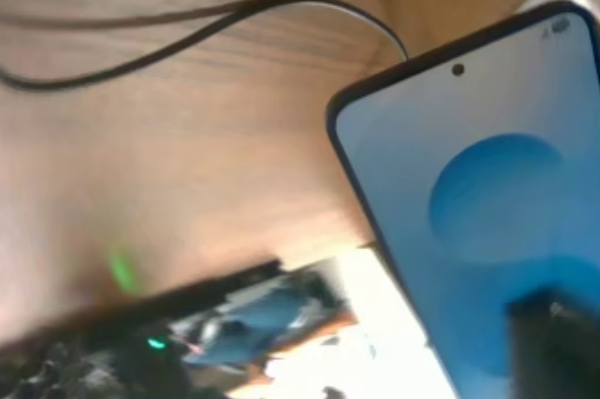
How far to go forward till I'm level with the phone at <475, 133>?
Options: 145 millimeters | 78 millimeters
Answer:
78 millimeters
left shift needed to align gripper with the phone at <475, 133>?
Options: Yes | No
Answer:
No
